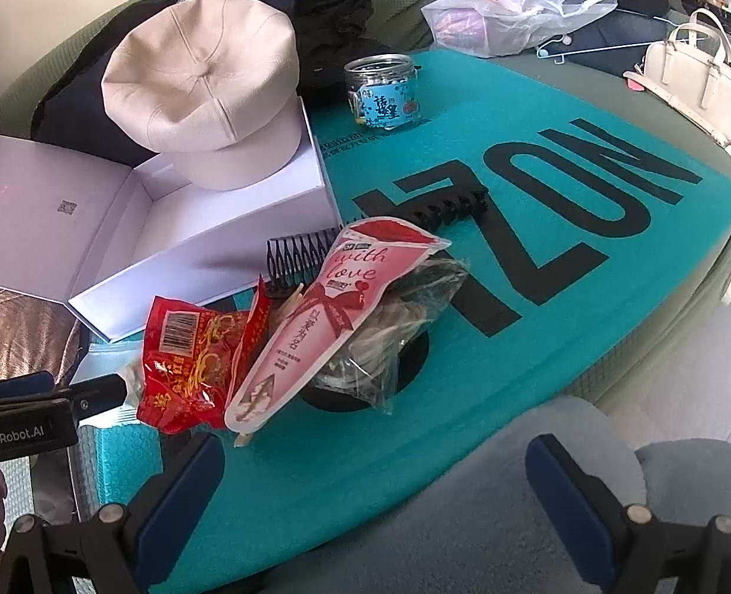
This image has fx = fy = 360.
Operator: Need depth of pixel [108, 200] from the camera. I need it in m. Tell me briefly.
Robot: From the lens, pixel [108, 200] is about 0.307 m away.
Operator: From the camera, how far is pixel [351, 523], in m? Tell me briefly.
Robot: Pixel [351, 523] is at a depth of 0.134 m.
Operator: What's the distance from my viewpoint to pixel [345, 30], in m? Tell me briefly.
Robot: The z-distance from the camera to pixel [345, 30] is 0.447 m.
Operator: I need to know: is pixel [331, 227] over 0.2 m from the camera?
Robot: Yes
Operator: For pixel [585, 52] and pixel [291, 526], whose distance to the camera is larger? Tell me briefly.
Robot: For pixel [585, 52] versus pixel [291, 526], the deeper object is pixel [585, 52].
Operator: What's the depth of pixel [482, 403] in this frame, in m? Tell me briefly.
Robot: The depth of pixel [482, 403] is 0.162 m.
